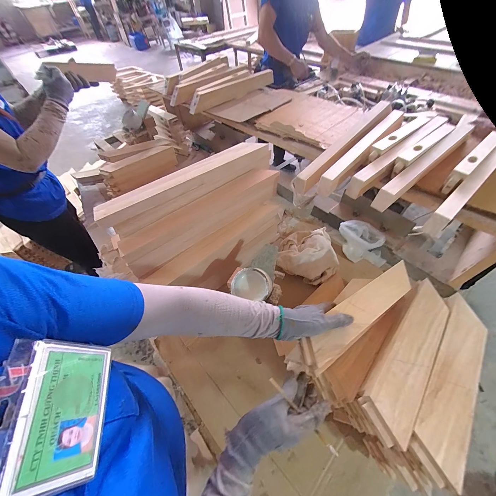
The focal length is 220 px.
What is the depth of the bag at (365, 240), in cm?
70.9
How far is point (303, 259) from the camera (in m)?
0.622
